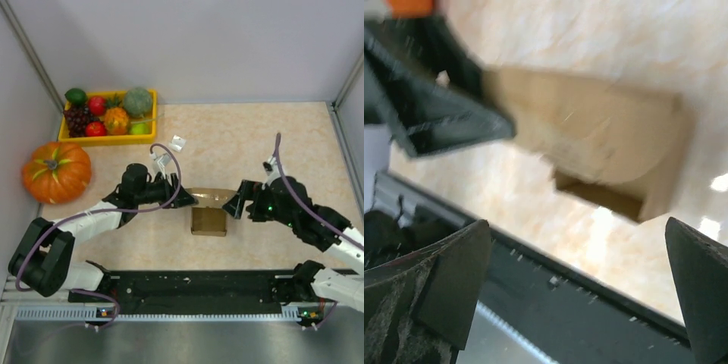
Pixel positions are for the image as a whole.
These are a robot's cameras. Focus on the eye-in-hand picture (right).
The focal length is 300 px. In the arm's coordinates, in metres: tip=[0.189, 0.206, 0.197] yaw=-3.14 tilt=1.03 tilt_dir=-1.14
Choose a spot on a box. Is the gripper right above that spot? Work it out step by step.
Box: pixel (601, 145)
Spot straight below the gripper: (684, 208)
Gap right in the image ~ -0.007 m
Gap up in the image ~ 0.045 m
Image right, in the arm's axes = (cos(yaw), sin(yaw)) = (cos(-3.14), sin(-3.14)) = (-1.000, -0.002)
Image up, in the arm's axes = (-sin(yaw), cos(yaw)) = (0.002, -1.000)
Move = gap right * image right + gap up * image up = -0.007 * (-1.000, -0.002) + 0.045 * (0.002, -1.000) = (0.007, -0.045) m
Target = tip + move = (0.189, 0.206) + (0.007, -0.045) = (0.196, 0.161) m
Distance to move = sqrt(0.007**2 + (-0.045)**2) = 0.046 m
Lined up (within 0.02 m)? 0.046 >= 0.02, so no
